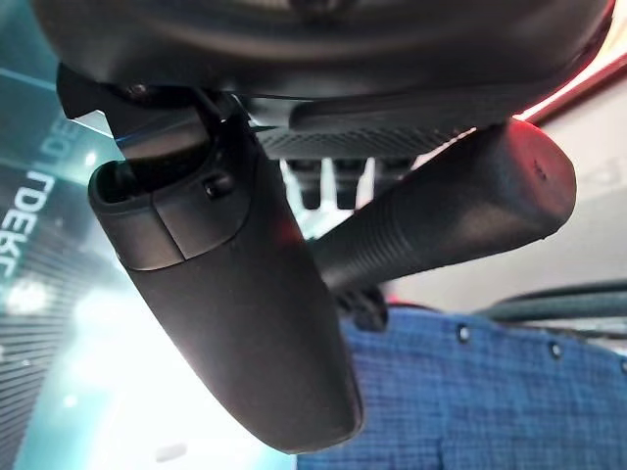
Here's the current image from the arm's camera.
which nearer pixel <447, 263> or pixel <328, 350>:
pixel <328, 350>
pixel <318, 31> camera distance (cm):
4
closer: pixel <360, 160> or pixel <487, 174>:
pixel <487, 174>
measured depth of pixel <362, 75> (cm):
5
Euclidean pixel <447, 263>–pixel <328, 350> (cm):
5
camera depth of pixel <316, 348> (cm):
7
